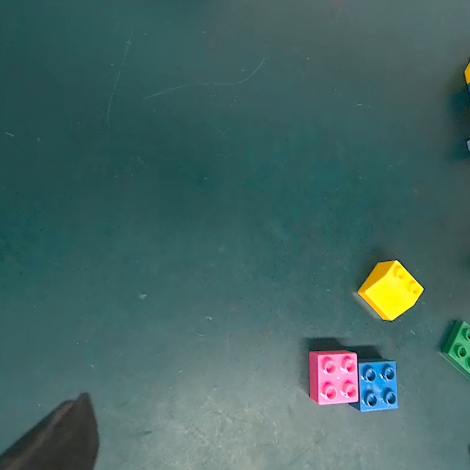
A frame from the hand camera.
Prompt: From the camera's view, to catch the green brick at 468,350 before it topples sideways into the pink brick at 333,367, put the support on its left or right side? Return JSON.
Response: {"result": "left"}

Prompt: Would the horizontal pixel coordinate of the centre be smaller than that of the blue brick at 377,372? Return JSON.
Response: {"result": "yes"}

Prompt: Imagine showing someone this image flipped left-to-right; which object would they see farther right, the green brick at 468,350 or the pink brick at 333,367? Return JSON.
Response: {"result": "the pink brick"}

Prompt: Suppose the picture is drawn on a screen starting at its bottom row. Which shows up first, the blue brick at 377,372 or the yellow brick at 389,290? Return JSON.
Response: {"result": "the blue brick"}

